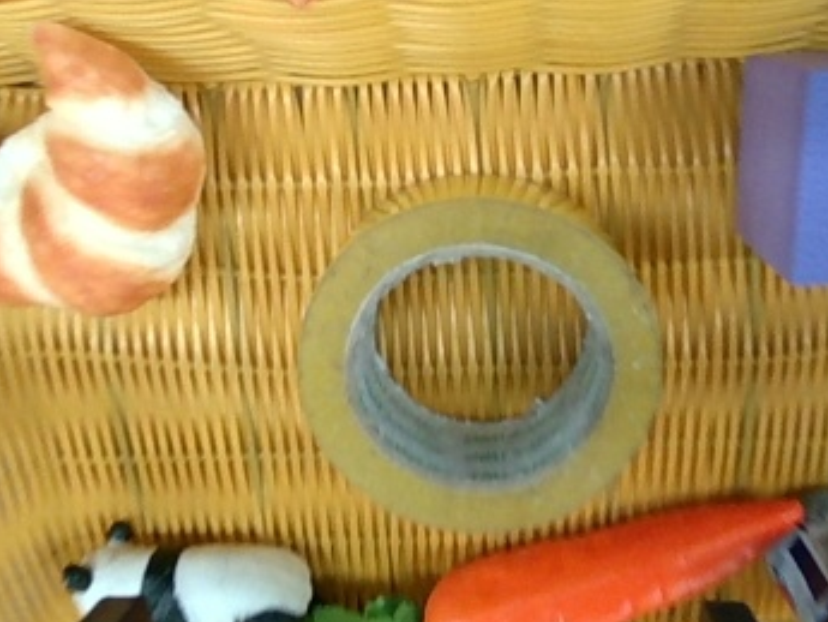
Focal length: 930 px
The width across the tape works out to one hundred eleven millimetres.
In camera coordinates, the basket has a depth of three hundred four millimetres.
